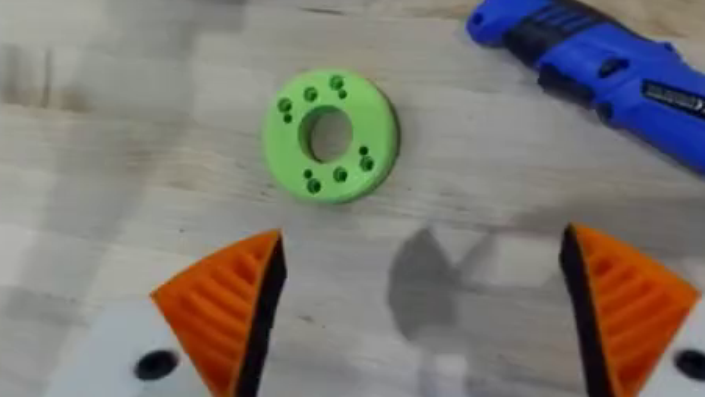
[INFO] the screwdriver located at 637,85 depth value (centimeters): 30.7
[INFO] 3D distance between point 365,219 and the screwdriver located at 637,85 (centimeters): 18.7
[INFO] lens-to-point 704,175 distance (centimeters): 33.0
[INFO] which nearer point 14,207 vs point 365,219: point 365,219
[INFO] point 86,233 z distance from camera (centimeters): 44.5
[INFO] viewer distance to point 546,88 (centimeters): 34.9
